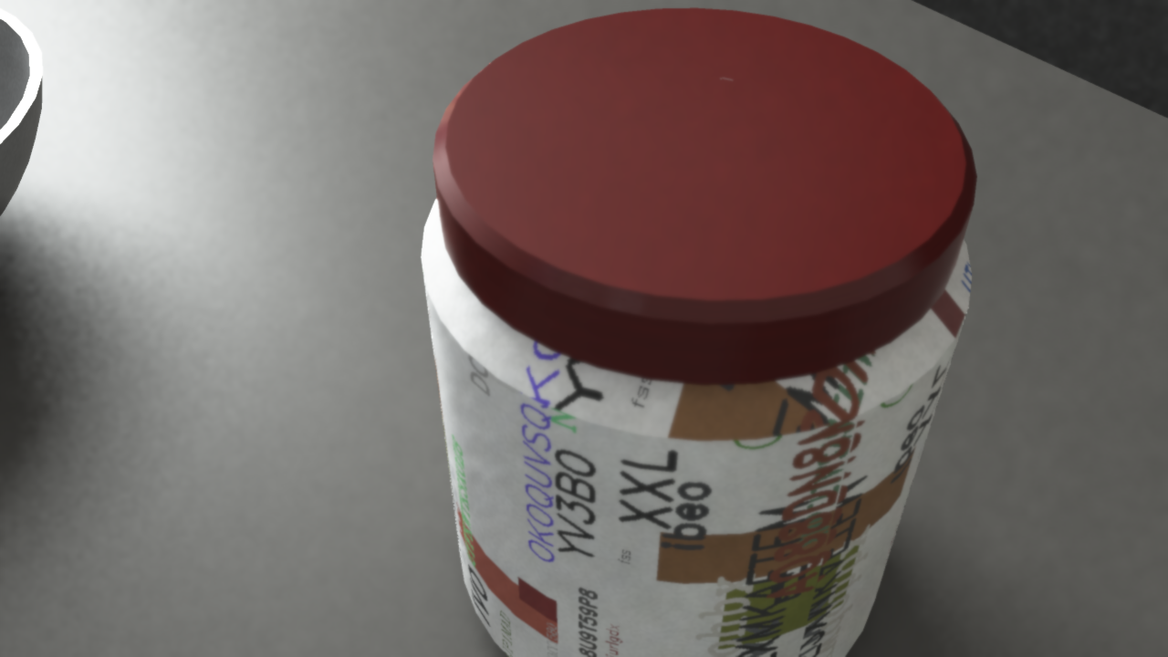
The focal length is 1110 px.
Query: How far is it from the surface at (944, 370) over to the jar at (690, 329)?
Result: 1.9 in
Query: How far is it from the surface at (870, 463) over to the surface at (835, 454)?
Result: 0.4 in
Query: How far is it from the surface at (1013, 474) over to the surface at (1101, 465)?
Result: 0.8 in
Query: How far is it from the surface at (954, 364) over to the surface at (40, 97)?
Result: 9.6 in
